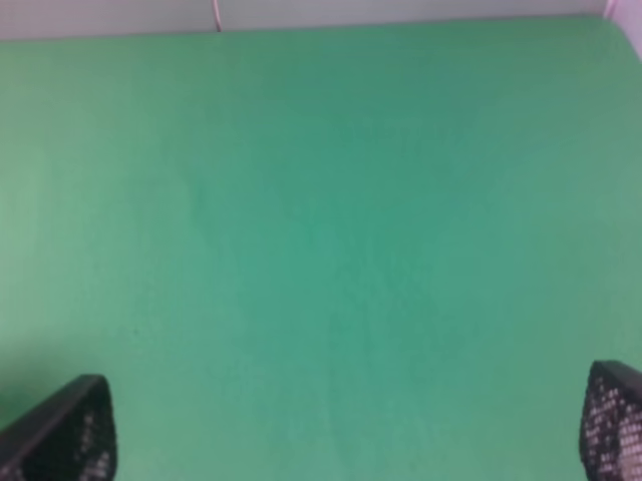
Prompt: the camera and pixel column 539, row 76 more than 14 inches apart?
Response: Yep

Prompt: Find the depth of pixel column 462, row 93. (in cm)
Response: Roughly 59.5 centimeters

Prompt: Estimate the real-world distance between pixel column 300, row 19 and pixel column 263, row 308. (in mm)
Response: Roughly 363 millimeters

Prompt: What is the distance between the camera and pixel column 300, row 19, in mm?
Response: Roughly 657 millimeters

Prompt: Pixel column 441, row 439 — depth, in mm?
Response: Roughly 374 millimeters

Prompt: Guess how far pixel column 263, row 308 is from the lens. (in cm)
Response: Roughly 43.3 centimeters

